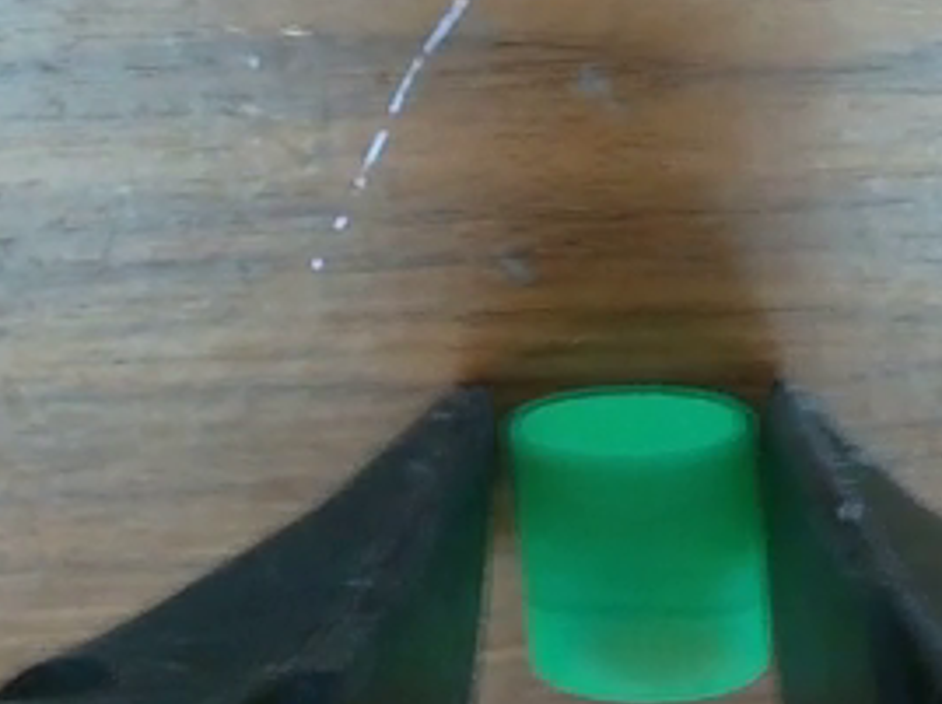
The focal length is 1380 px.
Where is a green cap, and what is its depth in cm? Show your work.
Position in the image: (632, 478)
Edges: (628, 391), (653, 702)
Span in pixels = sqrt((653 - 628)^2 + (702 - 391)^2) = 312 px
Real span: about 3.3 cm
Distance from the camera = focal length * real span / span in pixels = 1380 * 3.3 / 312 = 14.6 cm
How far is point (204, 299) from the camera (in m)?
0.144
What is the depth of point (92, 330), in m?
0.144
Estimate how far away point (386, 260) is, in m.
0.143
